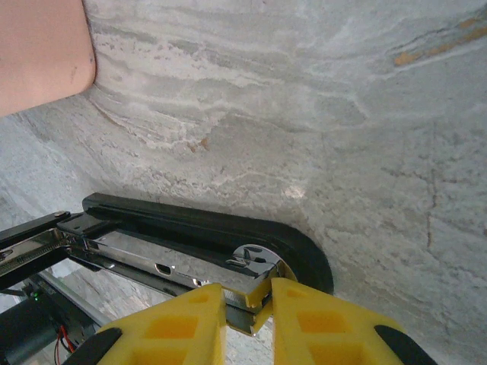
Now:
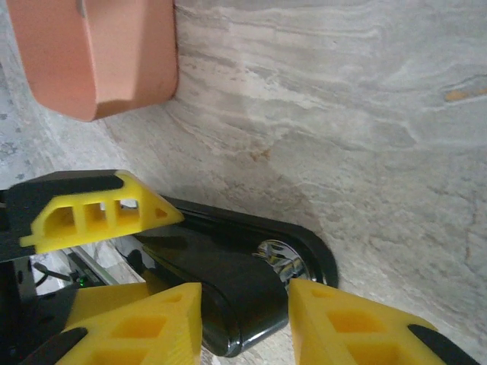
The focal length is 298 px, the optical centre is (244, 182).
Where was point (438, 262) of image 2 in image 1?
[399, 251]
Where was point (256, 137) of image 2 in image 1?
[190, 124]
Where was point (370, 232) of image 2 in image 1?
[325, 223]
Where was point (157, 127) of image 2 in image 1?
[84, 121]
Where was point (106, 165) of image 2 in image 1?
[39, 168]
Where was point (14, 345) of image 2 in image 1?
out of view
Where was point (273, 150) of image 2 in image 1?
[211, 139]
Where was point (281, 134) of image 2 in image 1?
[218, 120]
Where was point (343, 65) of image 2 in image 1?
[276, 30]
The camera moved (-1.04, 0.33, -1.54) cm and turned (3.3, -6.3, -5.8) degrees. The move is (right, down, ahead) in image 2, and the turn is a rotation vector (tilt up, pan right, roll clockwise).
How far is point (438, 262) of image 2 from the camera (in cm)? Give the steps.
Same point in image 1: (399, 251)
Lens distortion: small
Corrected for the turn = (399, 251) rotated by (-3.3, 6.3, 5.8) degrees = (437, 293)
Shift in y = 293 - 262 = 31 px
Pixels from centre = 293 - 182 = 111 px
Depth = (focal length * move down - pixels from centre * move ahead) / shift = (298 * 0.33 - 111 * (-1.54)) / 31 = (98.34 - (-170.94)) / 31 = 269.28 / 31 = 8.7 cm
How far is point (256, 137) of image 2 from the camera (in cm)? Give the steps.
Same point in image 1: (190, 124)
Lens distortion: small
Corrected for the turn = (190, 124) rotated by (-3.3, 6.3, 5.8) degrees = (229, 139)
Shift in x = 229 - 256 = -27 px
Pixels from centre = 229 - 244 = -15 px
Depth = (focal length * move right - pixels from centre * move ahead) / shift = (298 * (-1.04) - (-15) * (-1.54)) / (-27) = (-309.92 - 23.1) / (-27) = -333.02 / (-27) = 12.3 cm
